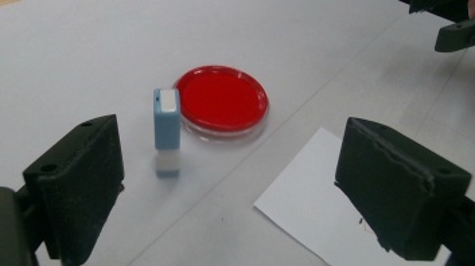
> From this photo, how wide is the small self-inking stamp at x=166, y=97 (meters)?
0.014m.
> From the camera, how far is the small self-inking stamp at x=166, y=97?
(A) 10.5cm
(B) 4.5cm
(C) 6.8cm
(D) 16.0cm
D
